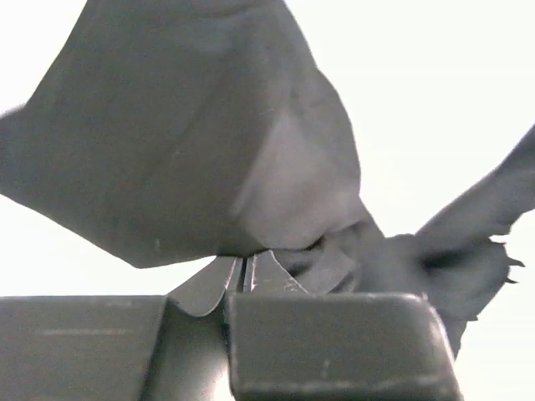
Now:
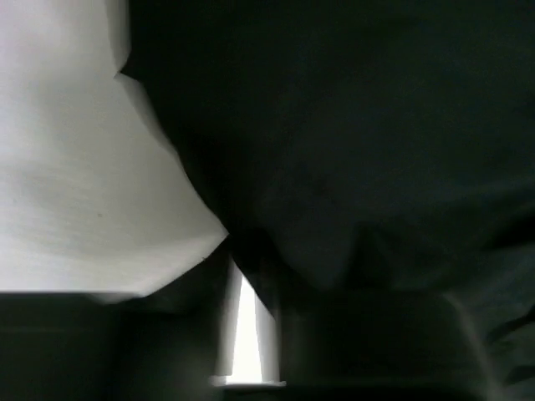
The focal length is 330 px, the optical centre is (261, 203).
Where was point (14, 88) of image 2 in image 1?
out of view
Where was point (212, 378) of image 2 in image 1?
on the gripper
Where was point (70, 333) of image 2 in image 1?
on the gripper
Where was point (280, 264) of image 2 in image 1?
on the gripper
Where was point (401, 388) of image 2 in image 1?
on the gripper
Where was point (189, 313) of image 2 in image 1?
on the gripper
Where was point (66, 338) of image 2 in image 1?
on the gripper
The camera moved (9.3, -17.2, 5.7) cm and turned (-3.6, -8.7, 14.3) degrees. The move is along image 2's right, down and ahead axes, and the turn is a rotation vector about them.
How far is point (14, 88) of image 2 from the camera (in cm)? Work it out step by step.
In image 1: out of view, so can't triangulate
Depth by eye ≈ 10.0 cm
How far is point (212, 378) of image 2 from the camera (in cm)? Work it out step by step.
In image 1: it moves with the camera, so can't triangulate
Depth by eye ≈ 7.7 cm
